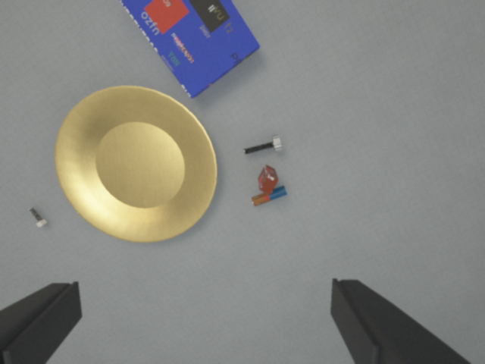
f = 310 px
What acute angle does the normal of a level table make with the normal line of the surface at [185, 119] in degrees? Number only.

23

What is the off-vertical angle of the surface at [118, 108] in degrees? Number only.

67

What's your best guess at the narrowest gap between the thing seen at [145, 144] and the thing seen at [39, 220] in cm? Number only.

6.2

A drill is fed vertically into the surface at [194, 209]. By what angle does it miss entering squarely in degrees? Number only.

23

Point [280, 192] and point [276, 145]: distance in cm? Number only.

7.0

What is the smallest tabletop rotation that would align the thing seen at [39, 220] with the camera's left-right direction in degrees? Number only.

62

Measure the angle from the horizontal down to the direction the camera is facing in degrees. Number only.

73

